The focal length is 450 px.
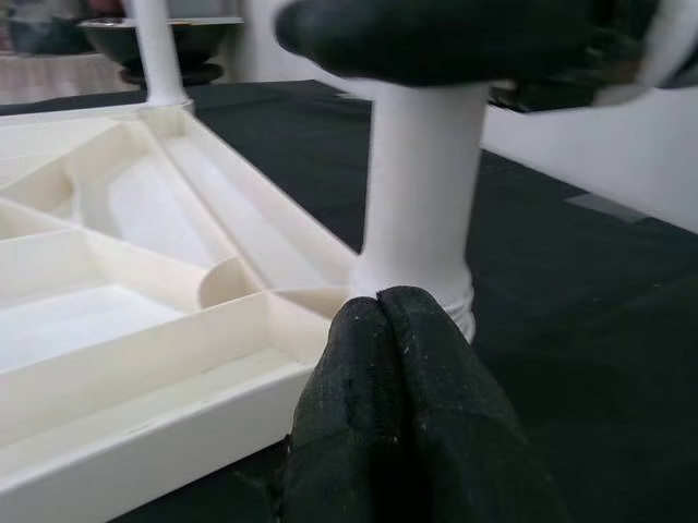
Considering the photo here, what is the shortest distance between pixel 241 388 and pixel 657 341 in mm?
248

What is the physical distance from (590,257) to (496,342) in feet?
0.482

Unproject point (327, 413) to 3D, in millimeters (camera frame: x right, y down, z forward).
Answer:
(-3, 21, 60)

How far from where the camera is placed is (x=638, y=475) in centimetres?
19.6

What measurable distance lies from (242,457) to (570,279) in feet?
0.855

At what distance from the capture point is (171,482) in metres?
0.162

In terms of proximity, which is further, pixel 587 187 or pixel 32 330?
pixel 587 187

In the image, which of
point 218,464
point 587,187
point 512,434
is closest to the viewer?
point 512,434

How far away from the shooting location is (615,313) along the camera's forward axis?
29.2 cm

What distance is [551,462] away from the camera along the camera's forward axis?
0.657 feet

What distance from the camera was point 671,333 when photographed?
27.5cm

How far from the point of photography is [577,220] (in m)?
0.417

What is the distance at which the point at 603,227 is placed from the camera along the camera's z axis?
0.404 meters

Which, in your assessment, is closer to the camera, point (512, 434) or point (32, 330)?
point (512, 434)

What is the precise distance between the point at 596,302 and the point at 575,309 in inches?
0.80

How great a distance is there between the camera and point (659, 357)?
256mm

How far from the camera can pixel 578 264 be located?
346 millimetres

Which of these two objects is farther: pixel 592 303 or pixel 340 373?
pixel 592 303

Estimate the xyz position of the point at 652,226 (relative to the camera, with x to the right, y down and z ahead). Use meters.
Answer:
(0.274, -0.032, 0.407)

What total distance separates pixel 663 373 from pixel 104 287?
0.319 m

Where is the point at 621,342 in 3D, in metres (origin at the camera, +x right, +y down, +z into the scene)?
(0.161, 0.049, 0.267)

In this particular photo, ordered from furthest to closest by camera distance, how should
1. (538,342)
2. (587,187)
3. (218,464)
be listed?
(587,187)
(538,342)
(218,464)

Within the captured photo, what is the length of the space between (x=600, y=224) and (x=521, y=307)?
17.4 centimetres
